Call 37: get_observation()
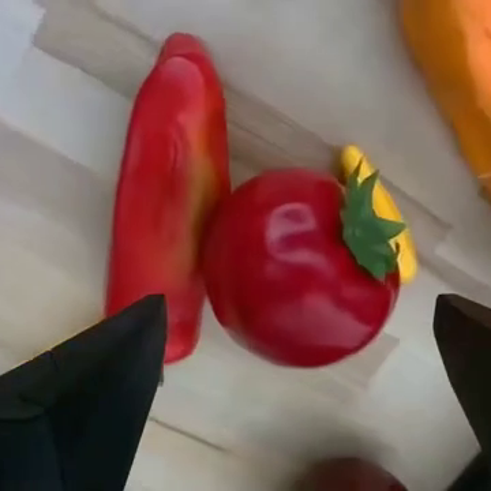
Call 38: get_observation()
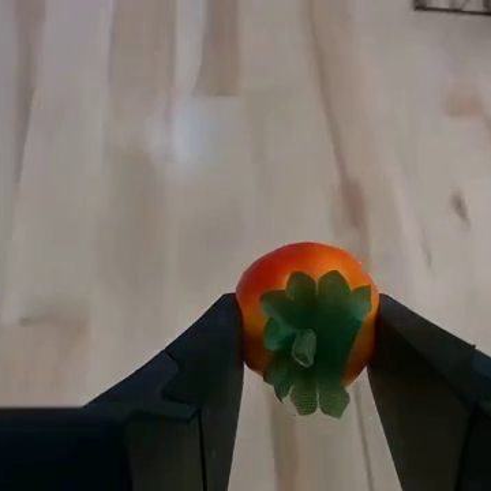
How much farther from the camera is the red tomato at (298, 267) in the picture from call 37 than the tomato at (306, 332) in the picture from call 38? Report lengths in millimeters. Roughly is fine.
40 mm

